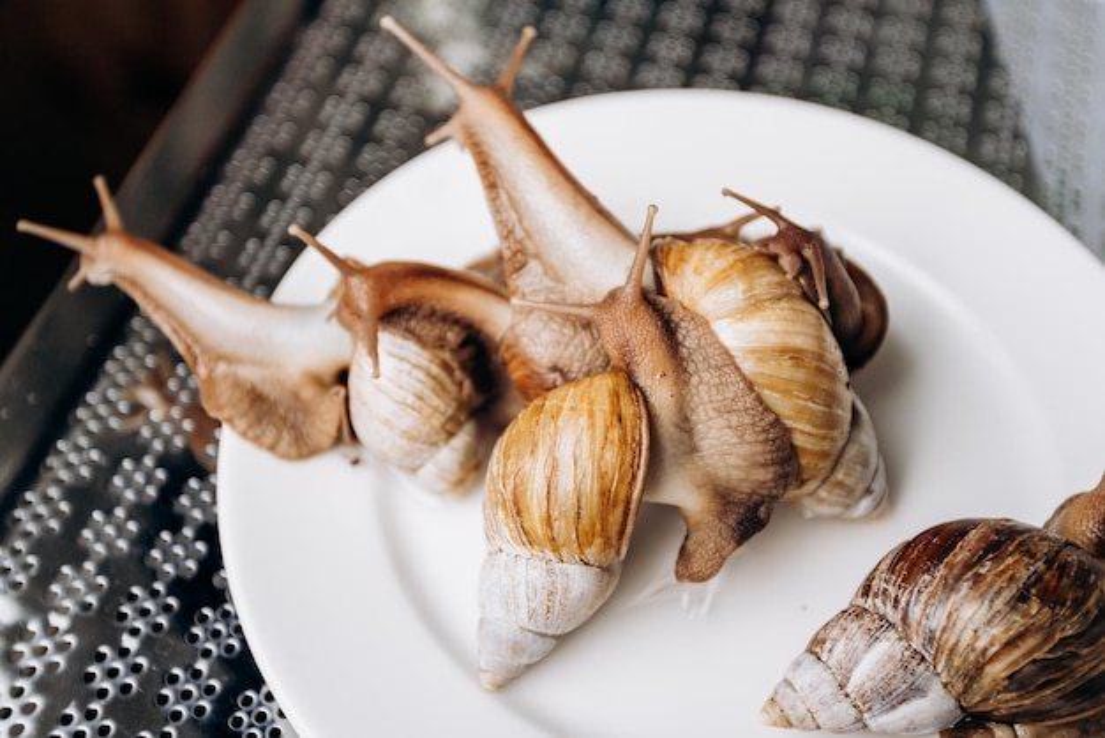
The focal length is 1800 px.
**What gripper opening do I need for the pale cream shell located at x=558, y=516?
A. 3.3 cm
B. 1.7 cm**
A.

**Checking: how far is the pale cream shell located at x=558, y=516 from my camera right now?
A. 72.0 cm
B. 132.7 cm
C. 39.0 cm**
C.

